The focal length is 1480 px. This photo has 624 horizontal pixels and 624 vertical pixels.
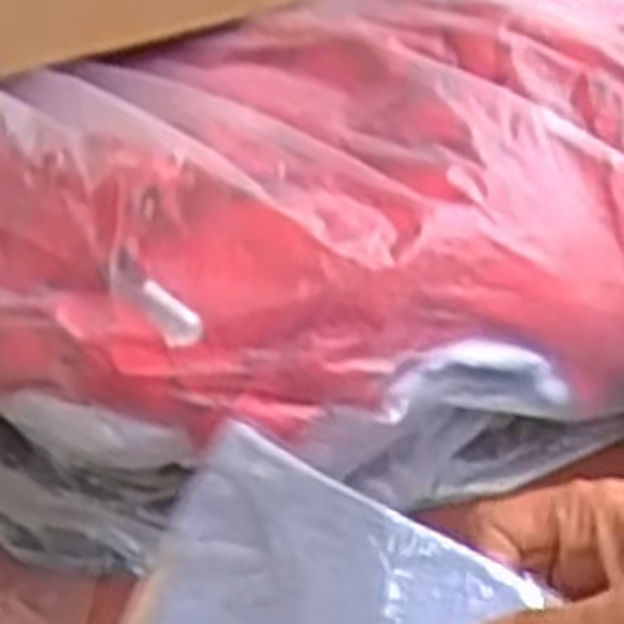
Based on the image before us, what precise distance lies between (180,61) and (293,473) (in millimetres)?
375

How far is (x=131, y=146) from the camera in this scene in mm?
725

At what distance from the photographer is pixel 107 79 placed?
2.571 ft

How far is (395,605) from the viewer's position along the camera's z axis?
1.554 ft

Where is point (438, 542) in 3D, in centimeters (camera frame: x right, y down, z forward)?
(4.1, 7.5, 47.5)

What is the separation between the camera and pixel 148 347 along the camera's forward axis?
695 millimetres

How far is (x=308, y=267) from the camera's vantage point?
69.9cm

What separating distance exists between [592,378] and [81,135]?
30.2cm

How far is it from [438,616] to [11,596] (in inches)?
13.85

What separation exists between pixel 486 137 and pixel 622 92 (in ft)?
0.310

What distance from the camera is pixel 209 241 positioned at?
0.710m

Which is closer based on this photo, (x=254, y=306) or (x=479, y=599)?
(x=479, y=599)

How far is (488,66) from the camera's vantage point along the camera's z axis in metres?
0.799

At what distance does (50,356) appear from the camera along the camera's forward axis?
70.7cm

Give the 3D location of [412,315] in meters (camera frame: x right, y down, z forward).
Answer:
(0.049, 0.002, 0.723)

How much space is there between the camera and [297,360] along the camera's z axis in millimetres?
708

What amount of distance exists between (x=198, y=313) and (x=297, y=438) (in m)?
0.081

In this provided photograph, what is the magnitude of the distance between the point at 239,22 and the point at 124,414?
248 millimetres

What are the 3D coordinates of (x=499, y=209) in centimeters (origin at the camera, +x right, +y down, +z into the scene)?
(9.4, -5.1, 74.2)
